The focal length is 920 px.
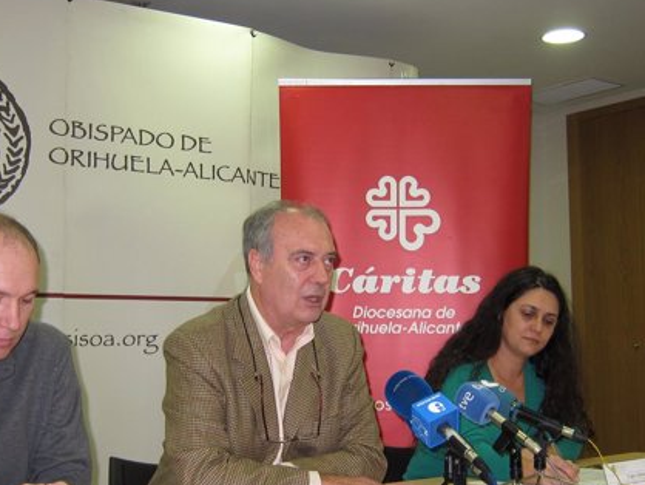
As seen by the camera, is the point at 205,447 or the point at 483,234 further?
the point at 483,234

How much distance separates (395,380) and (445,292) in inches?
76.7

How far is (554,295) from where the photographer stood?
3.14m

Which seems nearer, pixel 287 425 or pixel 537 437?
pixel 537 437

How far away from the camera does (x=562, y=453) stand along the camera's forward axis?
288 cm

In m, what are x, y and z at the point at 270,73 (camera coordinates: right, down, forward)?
(-0.26, -0.87, 4.75)

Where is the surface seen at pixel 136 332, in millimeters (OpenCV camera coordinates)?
(-847, 412, 4221)

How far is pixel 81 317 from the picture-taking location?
161 inches

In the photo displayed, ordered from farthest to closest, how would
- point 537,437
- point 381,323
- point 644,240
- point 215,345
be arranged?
point 644,240, point 381,323, point 215,345, point 537,437

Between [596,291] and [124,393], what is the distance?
4110mm

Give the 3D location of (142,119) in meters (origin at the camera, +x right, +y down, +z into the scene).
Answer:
(-0.84, -0.57, 4.33)

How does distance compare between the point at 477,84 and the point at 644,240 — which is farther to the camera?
the point at 644,240

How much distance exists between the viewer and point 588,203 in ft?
23.2

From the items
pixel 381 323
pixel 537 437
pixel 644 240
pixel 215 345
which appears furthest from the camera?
pixel 644 240

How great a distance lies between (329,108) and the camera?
4081 mm

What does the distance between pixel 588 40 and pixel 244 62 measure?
2.22 meters

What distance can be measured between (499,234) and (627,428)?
3.28 meters

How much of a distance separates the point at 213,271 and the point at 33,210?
90 cm

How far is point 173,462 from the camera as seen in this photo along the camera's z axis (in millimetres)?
2213

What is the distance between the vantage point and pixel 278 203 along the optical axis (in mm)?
2617

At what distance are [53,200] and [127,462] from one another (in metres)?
1.75

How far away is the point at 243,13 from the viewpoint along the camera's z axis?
5109mm

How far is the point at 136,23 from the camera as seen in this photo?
436cm
